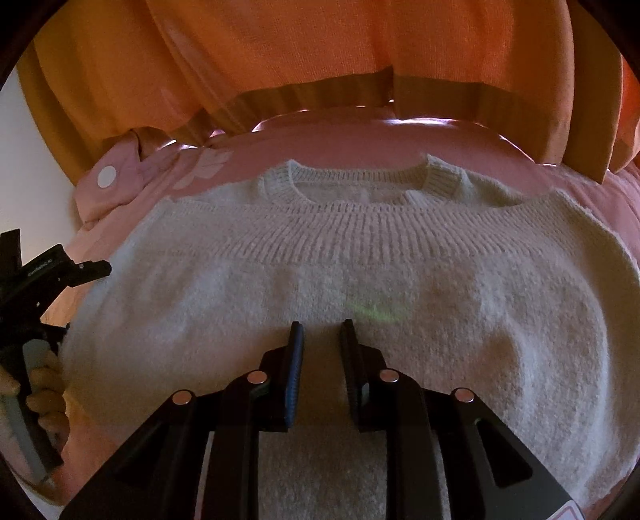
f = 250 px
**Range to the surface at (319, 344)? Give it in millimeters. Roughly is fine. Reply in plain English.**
From the viewpoint of this photo, the surface at (319, 344) is 117 mm away.

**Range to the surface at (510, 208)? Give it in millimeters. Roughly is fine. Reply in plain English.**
From the viewpoint of this photo, the surface at (510, 208) is 148 mm away.

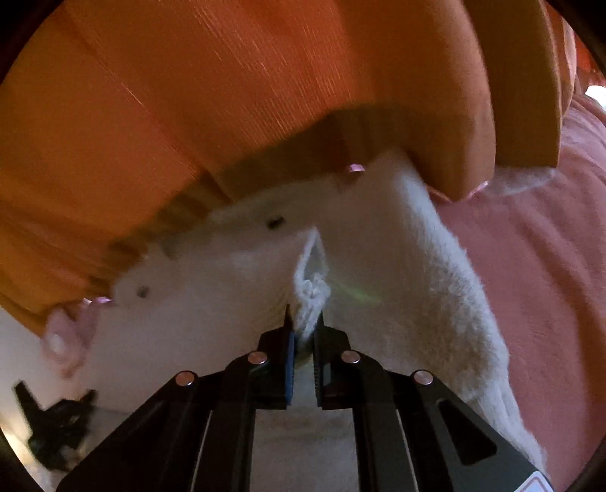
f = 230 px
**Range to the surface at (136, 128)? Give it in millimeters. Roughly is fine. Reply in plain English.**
From the viewpoint of this photo, the surface at (136, 128) is 152 mm away.

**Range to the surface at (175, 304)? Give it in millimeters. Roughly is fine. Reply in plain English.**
From the viewpoint of this photo, the surface at (175, 304) is 213 mm away.

